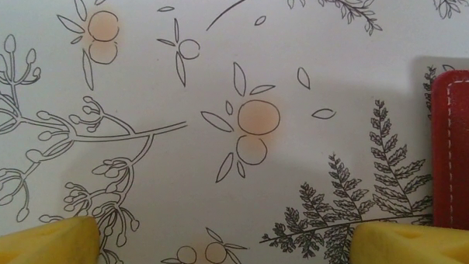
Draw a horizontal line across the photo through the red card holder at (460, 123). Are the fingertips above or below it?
Below
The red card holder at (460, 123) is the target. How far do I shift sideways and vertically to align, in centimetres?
Right by 5.8 centimeters and up by 3.4 centimeters
